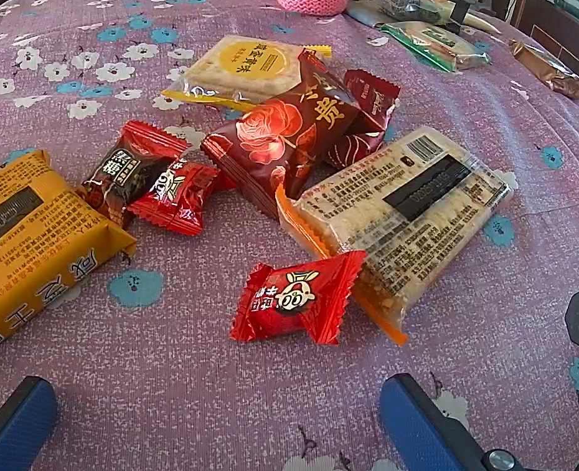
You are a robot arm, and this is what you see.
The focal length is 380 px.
The distance of the green-edged wafer pack at [436, 43] from the dark red sachet at [367, 99] is about 18 centimetres.
Checking the red candy at [296, 298] against the maroon rose packet at [292, 139], the farther from the camera turns out to be the maroon rose packet.
The image puts the green-edged wafer pack at [436, 43] at a depth of 31 centimetres.
Seen from the camera, the dark red sachet at [367, 99] lies at a depth of 20 centimetres.
The depth at the yellow biscuit pack at [0, 258] is 10 centimetres.
The actual distance between the maroon rose packet at [292, 139] and the red candy at [296, 298] is close to 7 centimetres.
The distance between the lens and the surface at [490, 230] is 18 centimetres.
Compared with the surface at [352, 371], the surface at [525, 330] is farther from the lens by 2 centimetres.
